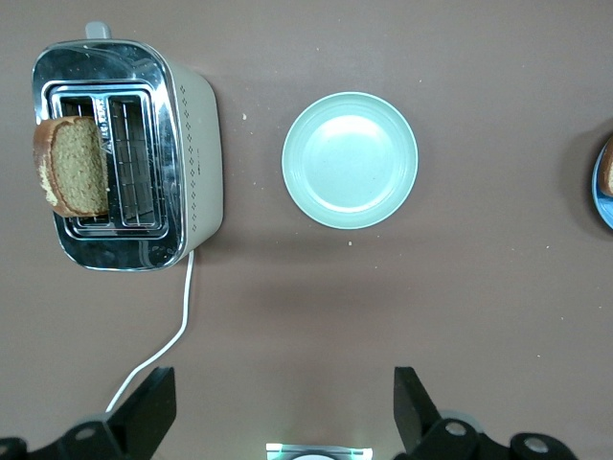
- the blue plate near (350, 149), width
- About 7.7 in, judging by the image.
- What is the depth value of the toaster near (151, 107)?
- I'd estimate 15.0 in.
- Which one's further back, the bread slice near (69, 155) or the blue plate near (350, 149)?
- Probably the blue plate.
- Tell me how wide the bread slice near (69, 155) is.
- I'd put it at 2.9 in.
